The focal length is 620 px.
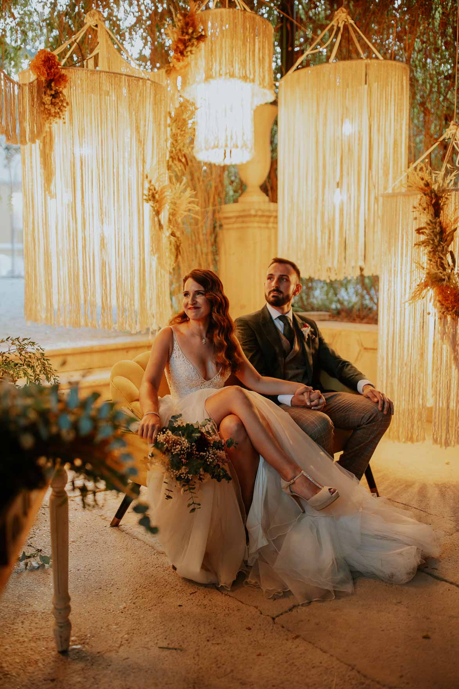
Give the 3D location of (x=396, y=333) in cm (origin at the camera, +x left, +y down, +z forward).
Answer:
(-89, -6, 332)

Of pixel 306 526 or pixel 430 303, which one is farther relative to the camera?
pixel 430 303

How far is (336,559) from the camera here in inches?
88.9

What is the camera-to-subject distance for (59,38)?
3867mm

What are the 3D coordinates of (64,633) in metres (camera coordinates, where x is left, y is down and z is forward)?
(0.48, 0.84, 1.80)

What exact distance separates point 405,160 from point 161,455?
210 cm

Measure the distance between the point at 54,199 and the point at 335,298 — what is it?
2.90 meters

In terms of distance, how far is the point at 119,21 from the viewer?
4.07m

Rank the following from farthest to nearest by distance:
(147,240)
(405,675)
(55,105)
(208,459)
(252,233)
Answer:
(252,233), (147,240), (55,105), (208,459), (405,675)

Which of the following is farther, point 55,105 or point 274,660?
point 55,105

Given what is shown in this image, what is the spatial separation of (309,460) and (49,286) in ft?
4.51

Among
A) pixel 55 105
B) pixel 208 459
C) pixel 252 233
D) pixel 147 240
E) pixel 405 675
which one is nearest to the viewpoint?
pixel 405 675

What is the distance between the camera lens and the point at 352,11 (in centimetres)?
462

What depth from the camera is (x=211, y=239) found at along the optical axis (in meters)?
4.66

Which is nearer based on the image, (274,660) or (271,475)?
(274,660)

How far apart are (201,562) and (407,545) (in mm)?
779

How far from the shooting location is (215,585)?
88.0 inches

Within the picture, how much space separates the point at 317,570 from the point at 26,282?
1.74 m

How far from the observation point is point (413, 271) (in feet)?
10.6

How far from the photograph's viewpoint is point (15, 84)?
8.55ft

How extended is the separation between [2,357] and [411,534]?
1805 mm

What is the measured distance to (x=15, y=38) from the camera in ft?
12.3

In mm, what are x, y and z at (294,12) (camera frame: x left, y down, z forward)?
(-500, -2572, 4828)
